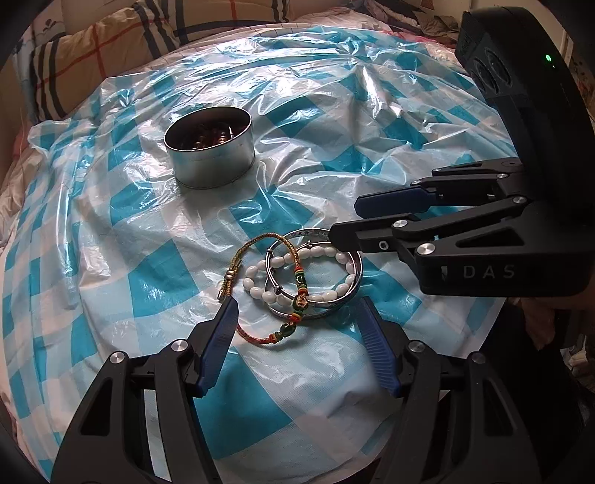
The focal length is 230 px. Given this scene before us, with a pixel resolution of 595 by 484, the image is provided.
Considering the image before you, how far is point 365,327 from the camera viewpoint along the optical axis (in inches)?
4.14

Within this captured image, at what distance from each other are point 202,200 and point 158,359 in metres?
0.17

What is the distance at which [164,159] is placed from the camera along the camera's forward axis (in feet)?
0.78

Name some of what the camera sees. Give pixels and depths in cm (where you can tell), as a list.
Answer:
- red-gold woven cord bracelet (257, 337)
- round metal tin (209, 148): 18.5 cm
- silver bangle (335, 305)
- white bead bracelet (260, 288)

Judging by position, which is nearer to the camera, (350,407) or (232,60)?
(350,407)

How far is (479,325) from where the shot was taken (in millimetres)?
120

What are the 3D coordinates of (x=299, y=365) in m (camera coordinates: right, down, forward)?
(0.002, 0.065, 0.108)

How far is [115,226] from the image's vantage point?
0.18m

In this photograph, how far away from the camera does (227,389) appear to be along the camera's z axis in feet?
0.32

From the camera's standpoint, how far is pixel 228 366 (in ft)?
0.35

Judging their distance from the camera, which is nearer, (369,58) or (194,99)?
(194,99)

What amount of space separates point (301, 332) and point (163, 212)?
168 millimetres

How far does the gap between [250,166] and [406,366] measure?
8.90 inches

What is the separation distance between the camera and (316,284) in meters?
0.15

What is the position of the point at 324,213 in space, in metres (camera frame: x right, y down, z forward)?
(0.024, -0.023, 0.188)

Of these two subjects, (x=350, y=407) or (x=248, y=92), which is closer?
(x=350, y=407)

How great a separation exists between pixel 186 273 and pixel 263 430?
0.13 meters

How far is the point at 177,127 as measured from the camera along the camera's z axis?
0.22 meters
